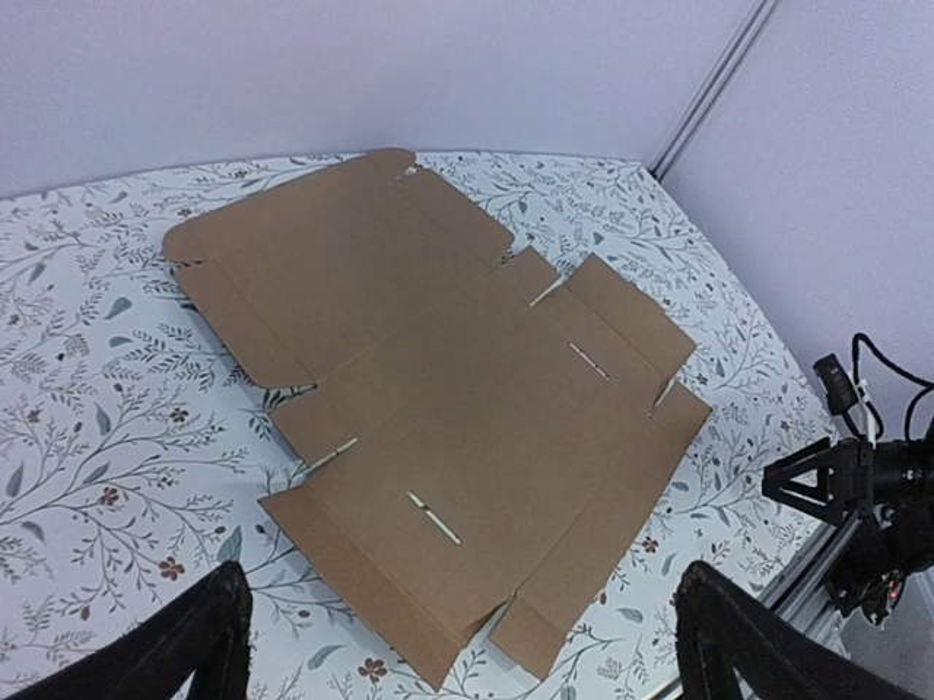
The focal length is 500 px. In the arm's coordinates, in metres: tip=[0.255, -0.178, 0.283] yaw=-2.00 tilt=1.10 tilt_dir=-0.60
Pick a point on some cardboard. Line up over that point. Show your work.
Cardboard: pixel (520, 422)
Spot straight below the gripper: (336, 638)
Error right in the picture ≈ 0.151 m
Error up in the picture ≈ 0.206 m
Picture right, in the arm's axes = (cos(yaw), sin(yaw)) = (cos(-2.00), sin(-2.00)) = (-0.416, -0.909)
Picture up, in the arm's axes = (-sin(yaw), cos(yaw)) = (0.909, -0.416)
Move = error right · picture right + error up · picture up = 0.151 · (-0.416, -0.909) + 0.206 · (0.909, -0.416) = (0.124, -0.223) m
Goal = tip + move = (0.255, -0.178) + (0.124, -0.223) = (0.379, -0.401) m
Length of the move = √(0.124² + (-0.223)²) = 0.255 m
Lined up to begin with (within 0.02 m)? 0.255 ≥ 0.02, so no
